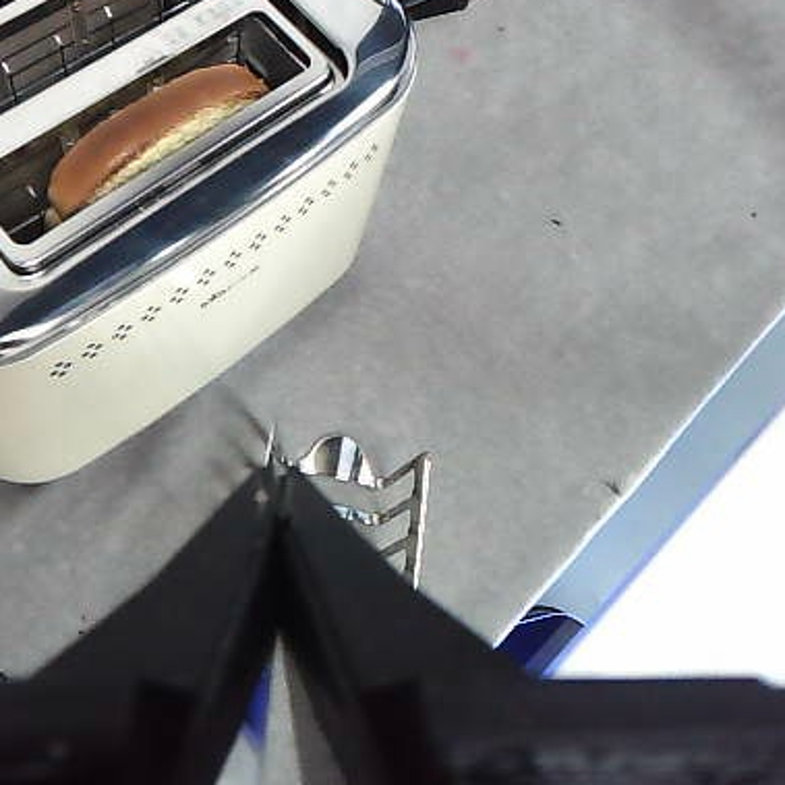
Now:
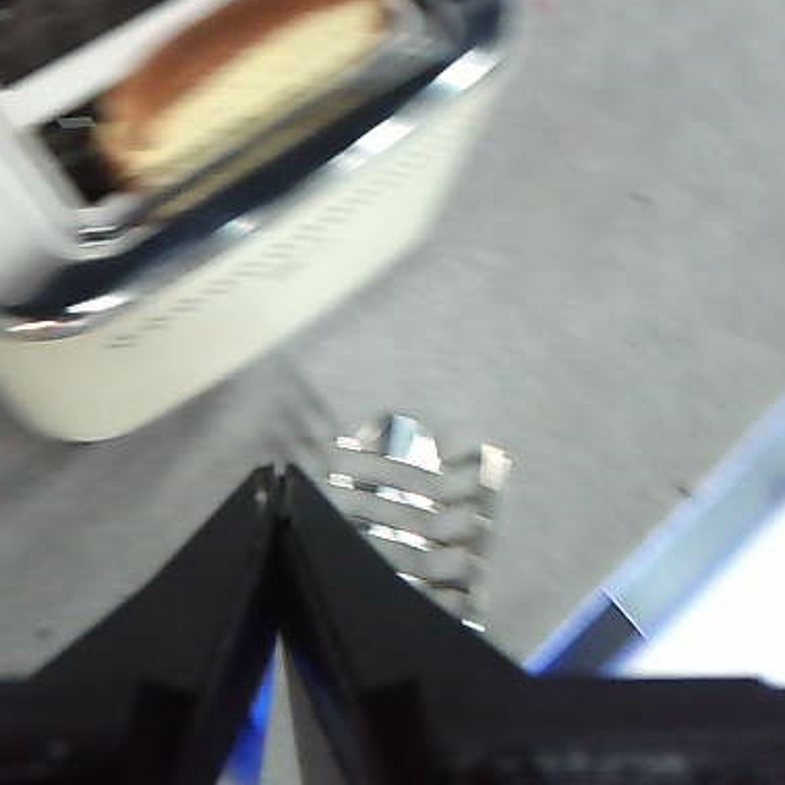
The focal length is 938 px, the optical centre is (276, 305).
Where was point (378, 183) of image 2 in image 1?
[296, 211]
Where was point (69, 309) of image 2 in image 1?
[7, 338]
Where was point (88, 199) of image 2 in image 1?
[26, 239]
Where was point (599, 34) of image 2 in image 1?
[508, 75]
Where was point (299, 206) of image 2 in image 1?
[220, 232]
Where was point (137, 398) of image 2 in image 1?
[88, 430]
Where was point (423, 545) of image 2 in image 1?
hidden
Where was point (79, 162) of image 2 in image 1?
[19, 208]
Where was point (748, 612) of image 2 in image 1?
[685, 600]
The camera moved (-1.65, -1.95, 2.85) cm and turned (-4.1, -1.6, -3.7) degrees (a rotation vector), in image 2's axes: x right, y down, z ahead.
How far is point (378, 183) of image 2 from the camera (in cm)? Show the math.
Same point in image 1: (296, 211)
Lens distortion: small
Without the rotation = (296, 211) rotated by (4.1, 1.6, 3.7) degrees = (331, 145)
Disparity in x = 331 - 378 = -47 px
Pixels from centre = 331 - 276 = 55 px
Depth = (focal length * move right - pixels from centre * move ahead) / disparity = (938 * (-1.65) - 55 * 2.85) / (-47) = (-1547.7 - 156.75) / (-47) = -1704.45 / (-47) = 36.3 cm
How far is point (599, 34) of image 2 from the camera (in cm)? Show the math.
Same point in image 1: (508, 75)
Lens distortion: small
Without the rotation = (508, 75) rotated by (4.1, 1.6, 3.7) degrees = (558, 17)
Disparity in x = 558 - 599 = -41 px
Pixels from centre = 558 - 276 = 282 px
Depth = (focal length * move right - pixels from centre * move ahead) / disparity = (938 * (-1.65) - 282 * 2.85) / (-41) = (-1547.7 - 803.7) / (-41) = -2351.4 / (-41) = 57.4 cm
